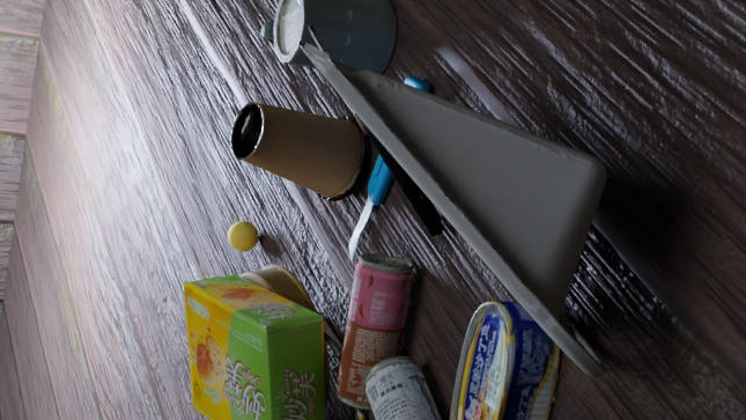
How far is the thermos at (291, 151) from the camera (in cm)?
112.0
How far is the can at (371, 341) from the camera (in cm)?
104.7
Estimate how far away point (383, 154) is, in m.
0.94
